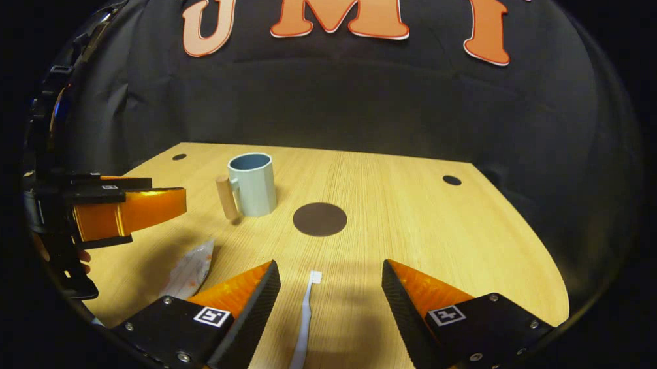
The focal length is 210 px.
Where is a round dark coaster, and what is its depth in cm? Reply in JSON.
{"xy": [319, 219], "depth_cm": 33.6}
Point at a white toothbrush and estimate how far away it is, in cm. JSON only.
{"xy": [304, 324], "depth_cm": 16.4}
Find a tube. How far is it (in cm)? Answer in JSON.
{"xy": [189, 270], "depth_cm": 19.9}
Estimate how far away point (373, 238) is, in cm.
29.8
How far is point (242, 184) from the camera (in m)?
0.303
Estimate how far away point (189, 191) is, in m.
0.394
